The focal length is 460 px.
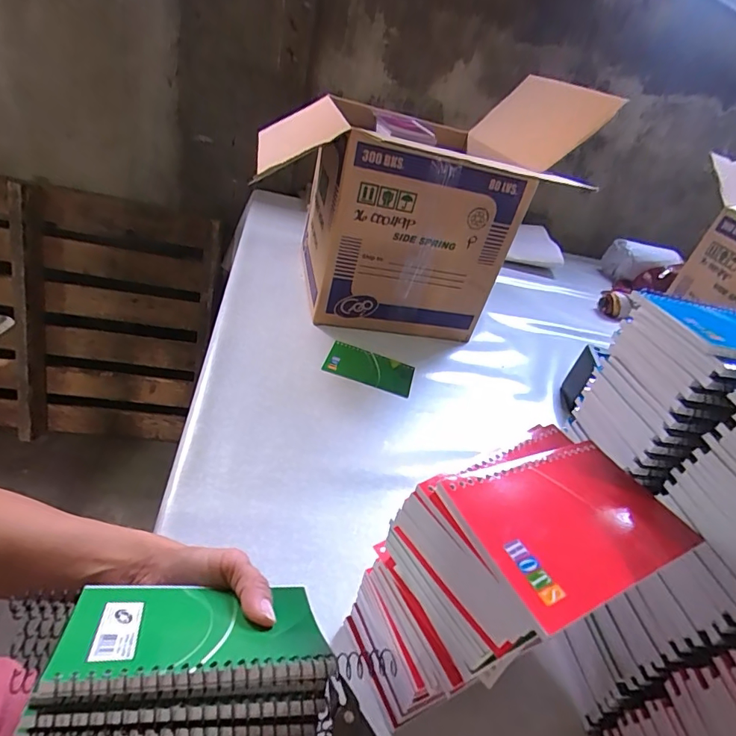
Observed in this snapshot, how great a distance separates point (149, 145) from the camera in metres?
1.197

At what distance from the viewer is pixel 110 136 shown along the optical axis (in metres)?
1.179

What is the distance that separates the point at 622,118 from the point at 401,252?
87.3 cm

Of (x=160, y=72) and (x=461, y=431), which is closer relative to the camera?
(x=461, y=431)

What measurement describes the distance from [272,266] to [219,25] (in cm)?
61.4

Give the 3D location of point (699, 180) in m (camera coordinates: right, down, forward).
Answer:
(0.921, -0.522, 1.267)

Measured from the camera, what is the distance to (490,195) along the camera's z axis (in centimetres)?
64.9

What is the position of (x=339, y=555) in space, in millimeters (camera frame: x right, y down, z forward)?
(-26, 173, 419)

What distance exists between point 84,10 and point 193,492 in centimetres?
119.0

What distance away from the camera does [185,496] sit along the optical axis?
430mm

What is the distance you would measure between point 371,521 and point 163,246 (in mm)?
1079

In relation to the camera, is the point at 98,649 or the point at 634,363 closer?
the point at 98,649

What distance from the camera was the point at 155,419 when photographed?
1444 mm

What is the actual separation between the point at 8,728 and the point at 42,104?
1.298m

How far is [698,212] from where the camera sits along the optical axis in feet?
4.401

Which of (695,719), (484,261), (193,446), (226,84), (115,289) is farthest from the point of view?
(115,289)

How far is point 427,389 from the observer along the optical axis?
26.20 inches

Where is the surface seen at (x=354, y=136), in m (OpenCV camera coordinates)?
(-0.017, -0.294, 0.580)

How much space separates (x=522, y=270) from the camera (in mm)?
1185

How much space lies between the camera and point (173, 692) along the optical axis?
0.208 metres

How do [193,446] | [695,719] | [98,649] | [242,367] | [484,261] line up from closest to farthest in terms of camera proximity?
[98,649]
[695,719]
[193,446]
[242,367]
[484,261]

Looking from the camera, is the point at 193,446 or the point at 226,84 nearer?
the point at 193,446

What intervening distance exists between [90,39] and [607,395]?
1.334 m
